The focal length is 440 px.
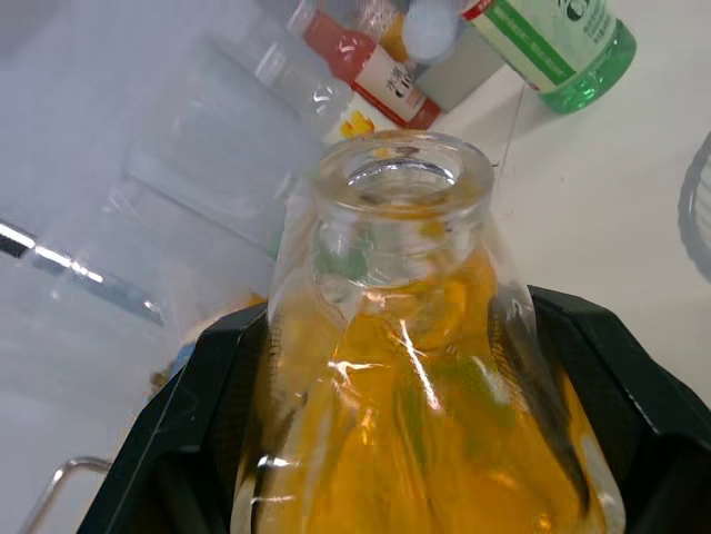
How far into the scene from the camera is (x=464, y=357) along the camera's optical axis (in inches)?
3.05

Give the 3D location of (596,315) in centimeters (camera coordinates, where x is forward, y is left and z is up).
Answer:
(7.6, -4.2, -0.8)

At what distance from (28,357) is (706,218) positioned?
41.7 centimetres

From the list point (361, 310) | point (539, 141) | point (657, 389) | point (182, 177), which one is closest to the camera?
point (657, 389)

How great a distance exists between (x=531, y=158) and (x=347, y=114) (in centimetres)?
19.5

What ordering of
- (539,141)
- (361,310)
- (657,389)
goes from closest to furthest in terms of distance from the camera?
(657,389)
(361,310)
(539,141)

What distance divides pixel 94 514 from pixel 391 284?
0.060m

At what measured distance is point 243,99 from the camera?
441mm

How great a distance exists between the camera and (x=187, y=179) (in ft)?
1.324

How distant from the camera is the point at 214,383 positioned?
0.221 feet

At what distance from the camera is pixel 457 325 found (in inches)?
3.21

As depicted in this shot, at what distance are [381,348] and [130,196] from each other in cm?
43.6

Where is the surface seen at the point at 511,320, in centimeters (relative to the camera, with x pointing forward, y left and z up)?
(8.2, -3.0, -1.0)

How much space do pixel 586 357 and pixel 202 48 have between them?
0.476 metres

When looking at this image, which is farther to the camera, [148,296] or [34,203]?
[34,203]

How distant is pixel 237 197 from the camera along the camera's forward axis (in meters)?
0.421

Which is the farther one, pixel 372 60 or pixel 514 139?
pixel 372 60

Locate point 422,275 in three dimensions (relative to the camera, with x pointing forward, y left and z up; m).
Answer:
(0.090, -0.014, -0.001)

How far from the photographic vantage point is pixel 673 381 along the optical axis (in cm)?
6.4

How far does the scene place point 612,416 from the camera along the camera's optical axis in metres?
0.064

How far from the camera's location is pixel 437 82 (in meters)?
0.456

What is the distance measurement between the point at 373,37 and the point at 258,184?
25.8 cm

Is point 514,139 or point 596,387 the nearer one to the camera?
point 596,387
